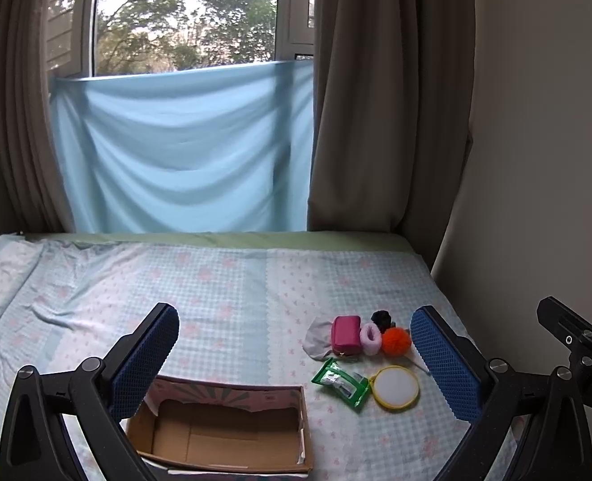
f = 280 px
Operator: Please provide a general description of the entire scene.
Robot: The photo shows a bed with a pale patterned cover beneath a window that is partly screened by a light blue cloth and framed by dark curtains. An open cardboard box and a small group of colorful items rest on the bed. Black gripper arms with blue pads extend into view from the lower left and right.
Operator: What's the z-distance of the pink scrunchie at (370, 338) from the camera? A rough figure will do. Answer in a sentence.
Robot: I'd say 62 cm.
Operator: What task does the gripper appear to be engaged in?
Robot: Sorting small items into a box.
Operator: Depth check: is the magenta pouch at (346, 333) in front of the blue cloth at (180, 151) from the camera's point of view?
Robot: yes
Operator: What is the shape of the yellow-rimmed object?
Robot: The yellow-rimmed object is round.
